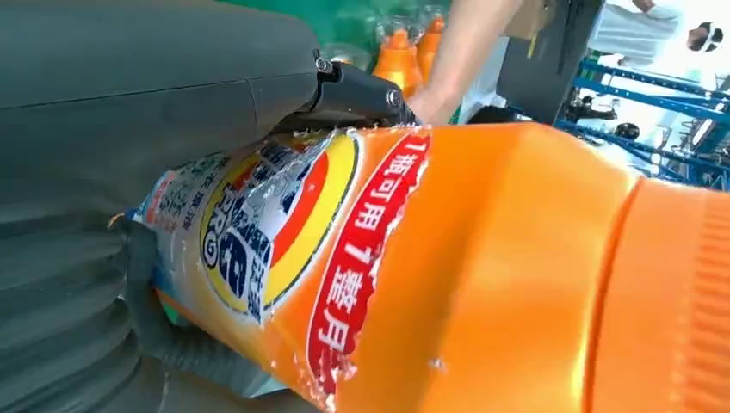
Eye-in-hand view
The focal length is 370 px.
**Would the surface at (414, 39) be more than 36 centimeters from the camera in this shot? Answer yes or no.**
yes

